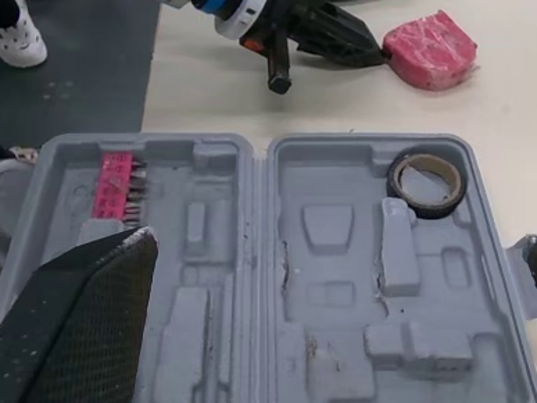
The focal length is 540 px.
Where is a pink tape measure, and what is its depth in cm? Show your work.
Pixel: (432, 50)
Opposite edges: (401, 24), (459, 82)
Span in pixels = √((459 - 401)² + (82 - 24)²) = 82 px
Actual span ≈ 5.8 cm
Distance from the camera = focal length · actual span / span in pixels = 540 · 5.8 / 82 = 38.2 cm
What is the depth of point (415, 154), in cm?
31.7
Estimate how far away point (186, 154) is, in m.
0.32
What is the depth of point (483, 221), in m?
0.29
